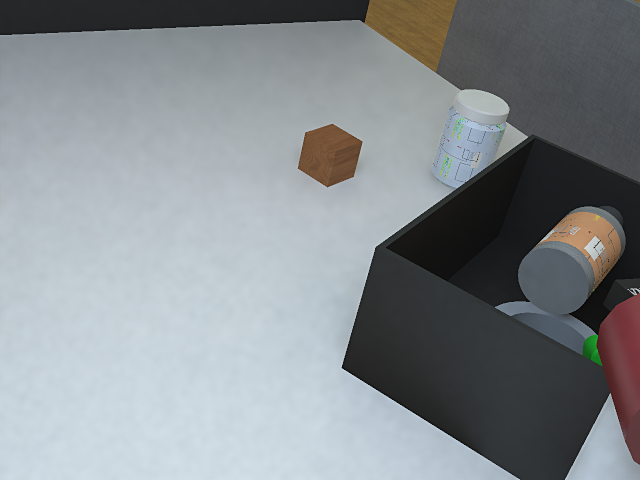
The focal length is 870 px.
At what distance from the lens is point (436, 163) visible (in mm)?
987

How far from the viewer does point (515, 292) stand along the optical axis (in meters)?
0.83

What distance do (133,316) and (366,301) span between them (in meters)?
0.19

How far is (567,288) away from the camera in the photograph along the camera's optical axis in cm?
71.0

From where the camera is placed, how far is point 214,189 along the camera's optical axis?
0.89 meters

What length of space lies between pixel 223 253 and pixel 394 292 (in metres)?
0.21

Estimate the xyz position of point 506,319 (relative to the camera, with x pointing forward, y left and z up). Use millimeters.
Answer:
(593, -127, -54)

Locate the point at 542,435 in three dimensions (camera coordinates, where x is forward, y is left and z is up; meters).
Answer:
(0.611, -0.156, -0.137)

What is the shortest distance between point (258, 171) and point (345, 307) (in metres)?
0.23

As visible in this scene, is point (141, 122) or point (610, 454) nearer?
point (610, 454)

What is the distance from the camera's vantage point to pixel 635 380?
42.3 centimetres

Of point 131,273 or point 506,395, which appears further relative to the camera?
point 131,273

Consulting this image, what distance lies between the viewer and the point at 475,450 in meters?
0.65

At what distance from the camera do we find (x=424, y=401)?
663mm

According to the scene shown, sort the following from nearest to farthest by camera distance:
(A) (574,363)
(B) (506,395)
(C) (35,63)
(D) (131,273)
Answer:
1. (A) (574,363)
2. (B) (506,395)
3. (D) (131,273)
4. (C) (35,63)

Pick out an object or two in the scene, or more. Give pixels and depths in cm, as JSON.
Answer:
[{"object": "block", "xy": [329, 155], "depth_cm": 91.7}, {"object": "bottle", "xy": [572, 259], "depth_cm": 69.8}]

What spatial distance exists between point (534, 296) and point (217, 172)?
0.36 metres

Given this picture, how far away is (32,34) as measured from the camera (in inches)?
43.55
